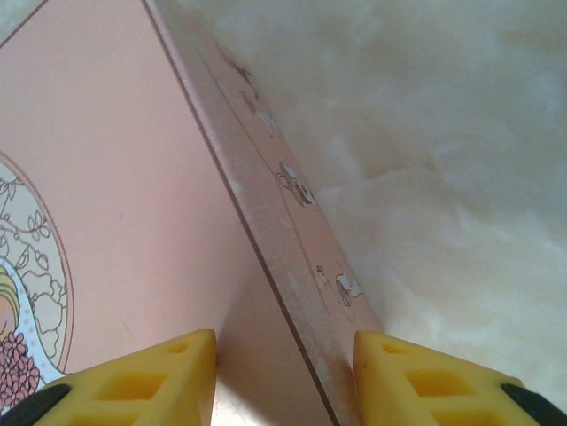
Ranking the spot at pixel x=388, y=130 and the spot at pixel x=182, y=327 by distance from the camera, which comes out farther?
spot at pixel x=388, y=130
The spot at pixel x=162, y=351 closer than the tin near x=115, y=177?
Yes
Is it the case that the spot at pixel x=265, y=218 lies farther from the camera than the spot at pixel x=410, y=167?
No
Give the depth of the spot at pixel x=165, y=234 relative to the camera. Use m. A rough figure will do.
0.10
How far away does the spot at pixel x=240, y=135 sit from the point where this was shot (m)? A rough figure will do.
0.11
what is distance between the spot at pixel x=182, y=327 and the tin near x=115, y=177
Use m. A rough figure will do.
0.05
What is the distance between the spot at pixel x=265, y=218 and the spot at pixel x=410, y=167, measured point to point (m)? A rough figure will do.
0.09
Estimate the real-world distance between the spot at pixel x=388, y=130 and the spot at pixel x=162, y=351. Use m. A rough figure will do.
0.13
